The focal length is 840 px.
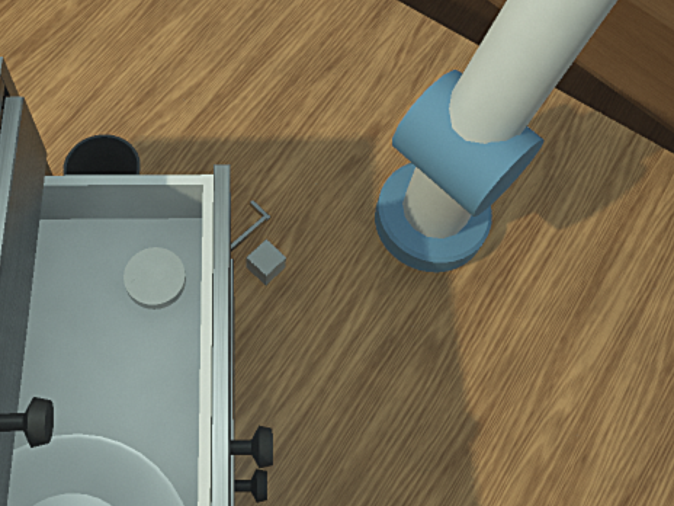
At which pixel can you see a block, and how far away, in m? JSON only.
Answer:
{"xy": [266, 262], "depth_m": 0.845}

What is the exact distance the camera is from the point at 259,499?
2.397ft

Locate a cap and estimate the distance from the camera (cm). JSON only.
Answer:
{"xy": [154, 278], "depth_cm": 63.7}

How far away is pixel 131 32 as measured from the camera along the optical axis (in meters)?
0.97

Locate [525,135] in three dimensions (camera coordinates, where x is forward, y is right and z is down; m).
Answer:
(0.719, 0.158, -0.099)

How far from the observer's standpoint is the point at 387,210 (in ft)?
2.87

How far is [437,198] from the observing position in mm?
794

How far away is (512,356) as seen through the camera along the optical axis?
864mm

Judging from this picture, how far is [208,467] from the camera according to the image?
0.54 meters

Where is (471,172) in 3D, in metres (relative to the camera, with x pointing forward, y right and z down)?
(0.716, 0.113, -0.069)

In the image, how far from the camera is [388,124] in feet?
3.13

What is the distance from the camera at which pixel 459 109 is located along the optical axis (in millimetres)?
706
